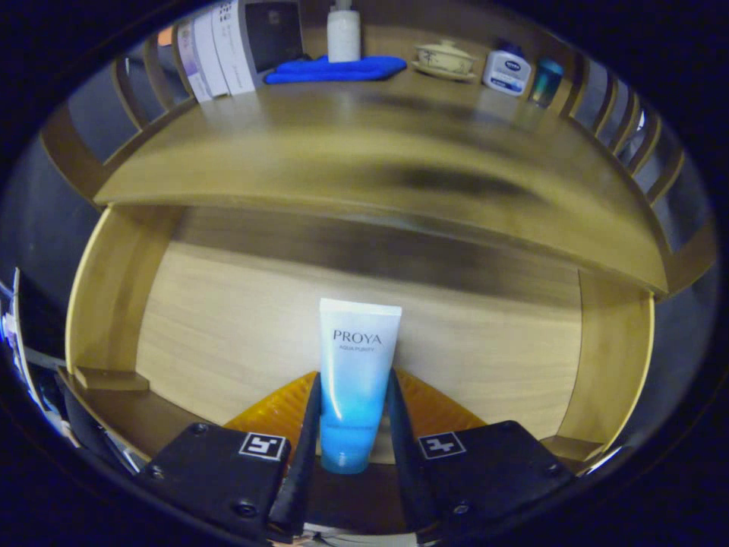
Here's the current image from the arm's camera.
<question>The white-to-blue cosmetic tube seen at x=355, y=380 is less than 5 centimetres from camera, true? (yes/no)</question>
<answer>No</answer>
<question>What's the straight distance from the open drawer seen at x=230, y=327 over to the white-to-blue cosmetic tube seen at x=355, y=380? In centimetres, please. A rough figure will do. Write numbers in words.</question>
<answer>Fourteen centimetres</answer>
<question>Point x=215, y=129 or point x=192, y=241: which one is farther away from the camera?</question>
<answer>Point x=192, y=241</answer>
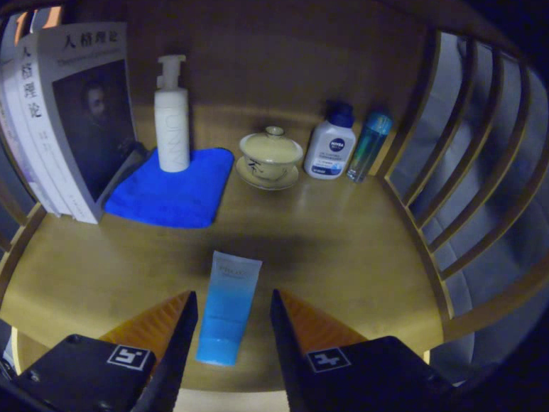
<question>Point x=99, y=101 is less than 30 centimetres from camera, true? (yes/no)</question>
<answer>Yes</answer>
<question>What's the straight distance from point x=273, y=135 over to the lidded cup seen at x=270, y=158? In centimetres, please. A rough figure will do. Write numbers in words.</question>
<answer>Four centimetres</answer>
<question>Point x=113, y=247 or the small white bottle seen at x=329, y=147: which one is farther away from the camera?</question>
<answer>The small white bottle seen at x=329, y=147</answer>
